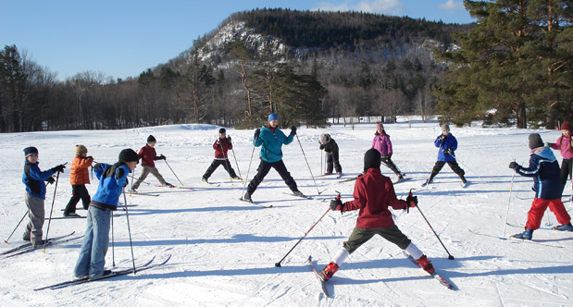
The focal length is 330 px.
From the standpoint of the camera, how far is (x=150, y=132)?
2448cm

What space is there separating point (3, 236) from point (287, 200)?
501 centimetres

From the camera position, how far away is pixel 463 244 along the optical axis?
4.66 metres

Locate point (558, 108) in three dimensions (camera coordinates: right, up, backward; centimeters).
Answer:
(1954, 322, -2397)

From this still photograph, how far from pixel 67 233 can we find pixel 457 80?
90.3 feet

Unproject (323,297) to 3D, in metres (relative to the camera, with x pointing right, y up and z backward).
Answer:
(0.38, -1.46, -3.39)

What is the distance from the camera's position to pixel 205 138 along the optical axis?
21125 mm

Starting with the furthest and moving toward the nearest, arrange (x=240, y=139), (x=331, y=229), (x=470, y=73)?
(x=470, y=73), (x=240, y=139), (x=331, y=229)

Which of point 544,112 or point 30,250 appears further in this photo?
point 544,112

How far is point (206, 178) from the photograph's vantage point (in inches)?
381

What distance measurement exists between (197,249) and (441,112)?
27.9 meters

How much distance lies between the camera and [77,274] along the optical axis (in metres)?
3.75

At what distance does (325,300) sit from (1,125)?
47.1 m

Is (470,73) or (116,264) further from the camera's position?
(470,73)

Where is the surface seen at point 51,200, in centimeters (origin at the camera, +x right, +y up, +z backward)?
(-552, -110, -783)

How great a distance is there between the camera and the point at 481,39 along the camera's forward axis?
2411 centimetres

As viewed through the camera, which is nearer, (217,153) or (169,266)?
(169,266)

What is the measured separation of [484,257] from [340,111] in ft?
208

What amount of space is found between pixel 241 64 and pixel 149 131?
44.5 feet

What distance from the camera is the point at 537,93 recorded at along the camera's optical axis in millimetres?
21297

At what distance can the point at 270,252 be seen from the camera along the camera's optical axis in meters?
4.53

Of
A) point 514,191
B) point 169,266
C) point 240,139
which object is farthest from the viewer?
point 240,139

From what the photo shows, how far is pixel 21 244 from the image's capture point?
4.97 metres
